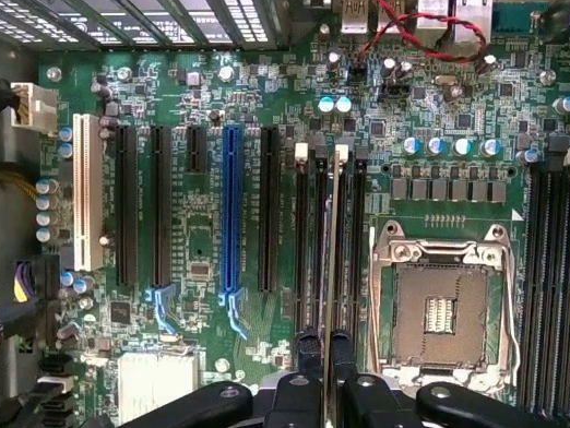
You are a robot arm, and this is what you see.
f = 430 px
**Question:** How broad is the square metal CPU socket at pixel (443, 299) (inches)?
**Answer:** 2 inches, roughly.

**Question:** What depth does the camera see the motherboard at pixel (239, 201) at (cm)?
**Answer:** 24 centimetres.

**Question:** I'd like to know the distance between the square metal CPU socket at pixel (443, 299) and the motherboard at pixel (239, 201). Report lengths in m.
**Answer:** Somewhere around 0.12 metres.

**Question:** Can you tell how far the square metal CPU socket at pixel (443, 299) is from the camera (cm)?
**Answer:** Depth: 23 centimetres.

